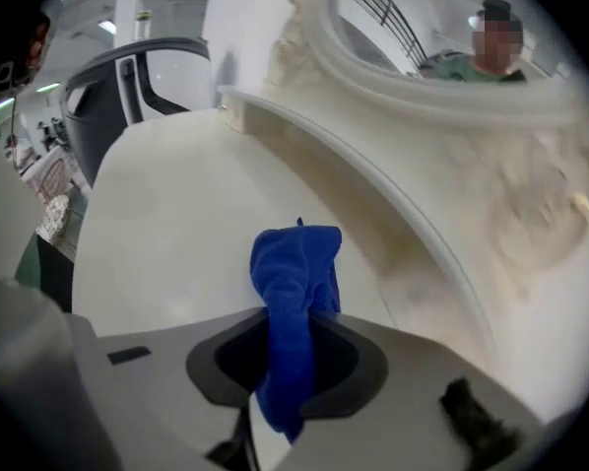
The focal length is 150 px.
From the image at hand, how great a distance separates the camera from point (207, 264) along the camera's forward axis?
0.122 m

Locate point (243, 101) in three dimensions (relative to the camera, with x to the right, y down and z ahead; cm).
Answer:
(-9.9, -26.7, 22.7)

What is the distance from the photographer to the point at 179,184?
0.163 meters

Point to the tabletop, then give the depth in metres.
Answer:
(159, 230), 0.125 metres

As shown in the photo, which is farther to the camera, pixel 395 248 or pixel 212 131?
pixel 212 131

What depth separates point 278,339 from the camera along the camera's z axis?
3.11 inches

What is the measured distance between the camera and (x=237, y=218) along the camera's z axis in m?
0.157

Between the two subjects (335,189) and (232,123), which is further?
(232,123)

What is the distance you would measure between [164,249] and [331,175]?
25.4cm

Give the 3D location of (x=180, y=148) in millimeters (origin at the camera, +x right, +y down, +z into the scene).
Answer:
(-210, -163, 210)

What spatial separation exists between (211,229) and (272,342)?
12.1cm

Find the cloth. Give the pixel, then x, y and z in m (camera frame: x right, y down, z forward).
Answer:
(294, 278), at (0.000, 0.029, 0.099)

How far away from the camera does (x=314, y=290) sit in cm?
10.9

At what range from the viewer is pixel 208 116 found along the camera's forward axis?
0.319 metres

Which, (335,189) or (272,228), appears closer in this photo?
(272,228)

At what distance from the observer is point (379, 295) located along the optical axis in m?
0.144

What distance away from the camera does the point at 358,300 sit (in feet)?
0.449

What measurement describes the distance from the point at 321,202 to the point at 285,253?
0.119m

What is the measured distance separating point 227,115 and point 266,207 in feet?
0.993
